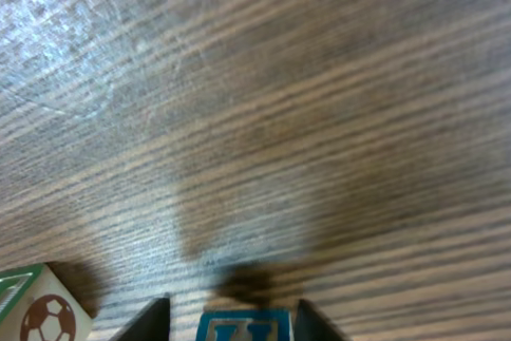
The gap from the gripper tips to the cream cube is around 62 millimeters.
